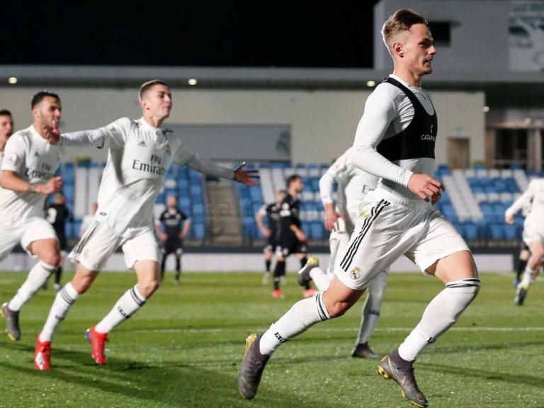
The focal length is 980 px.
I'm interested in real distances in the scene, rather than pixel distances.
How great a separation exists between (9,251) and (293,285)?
44.1ft

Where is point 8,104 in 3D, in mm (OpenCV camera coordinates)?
(-9990, -3780, 37336)

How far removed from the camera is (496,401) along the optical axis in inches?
250

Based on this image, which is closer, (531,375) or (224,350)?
(531,375)

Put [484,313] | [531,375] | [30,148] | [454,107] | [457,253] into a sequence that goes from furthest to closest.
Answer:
1. [454,107]
2. [484,313]
3. [30,148]
4. [531,375]
5. [457,253]

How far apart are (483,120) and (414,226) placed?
33.6m

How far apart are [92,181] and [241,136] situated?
21.7 feet

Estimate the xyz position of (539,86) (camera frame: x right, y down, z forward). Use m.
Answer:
(10.57, -4.64, 38.39)

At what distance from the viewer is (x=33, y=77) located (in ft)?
118

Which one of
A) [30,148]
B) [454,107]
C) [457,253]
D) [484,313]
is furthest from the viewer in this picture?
[454,107]

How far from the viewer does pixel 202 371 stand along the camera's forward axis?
7957mm

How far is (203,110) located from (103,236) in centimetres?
3029

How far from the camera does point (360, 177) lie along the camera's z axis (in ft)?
31.6

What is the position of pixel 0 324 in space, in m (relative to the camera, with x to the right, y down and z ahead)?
(-3.45, 1.53, 12.50)

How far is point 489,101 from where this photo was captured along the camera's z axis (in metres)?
42.1

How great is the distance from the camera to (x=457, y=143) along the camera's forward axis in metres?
38.6

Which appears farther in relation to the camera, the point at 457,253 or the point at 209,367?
the point at 209,367

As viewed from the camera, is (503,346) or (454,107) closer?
(503,346)

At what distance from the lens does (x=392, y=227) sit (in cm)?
577

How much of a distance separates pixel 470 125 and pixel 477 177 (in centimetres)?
269

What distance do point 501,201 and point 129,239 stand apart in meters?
28.8

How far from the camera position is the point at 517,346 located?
969 centimetres

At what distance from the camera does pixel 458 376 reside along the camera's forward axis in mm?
7508
